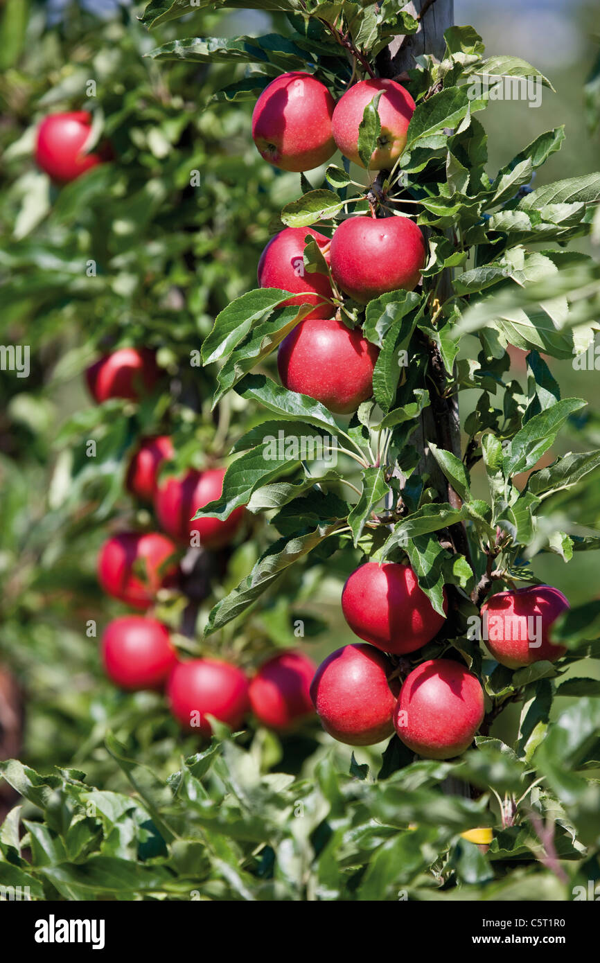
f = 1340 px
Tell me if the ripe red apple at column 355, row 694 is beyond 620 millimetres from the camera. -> Yes
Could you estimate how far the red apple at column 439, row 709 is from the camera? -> Close to 94.5 centimetres.
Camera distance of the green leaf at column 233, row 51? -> The camera is 107.2 centimetres from the green leaf at column 233, row 51.
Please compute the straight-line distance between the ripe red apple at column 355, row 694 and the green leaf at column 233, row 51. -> They're about 51.7 centimetres apart.
